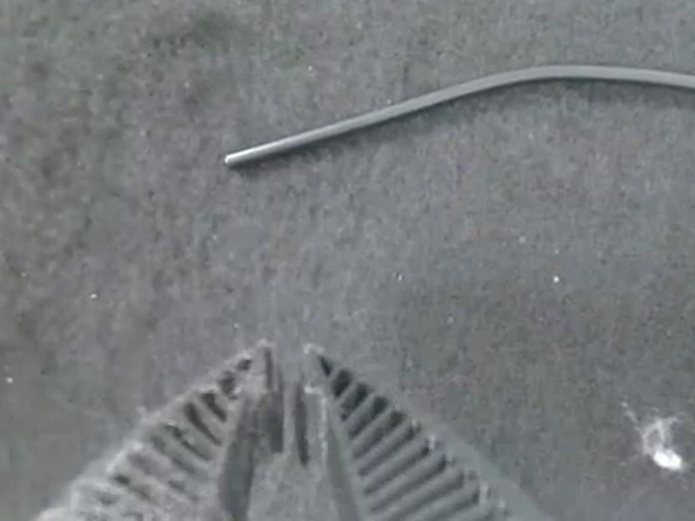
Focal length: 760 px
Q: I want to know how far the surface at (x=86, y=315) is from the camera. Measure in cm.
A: 16 centimetres
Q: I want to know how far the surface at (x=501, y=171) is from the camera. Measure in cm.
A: 16 centimetres
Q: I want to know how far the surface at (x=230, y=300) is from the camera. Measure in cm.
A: 16 centimetres
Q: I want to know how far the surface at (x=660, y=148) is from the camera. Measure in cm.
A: 15 centimetres
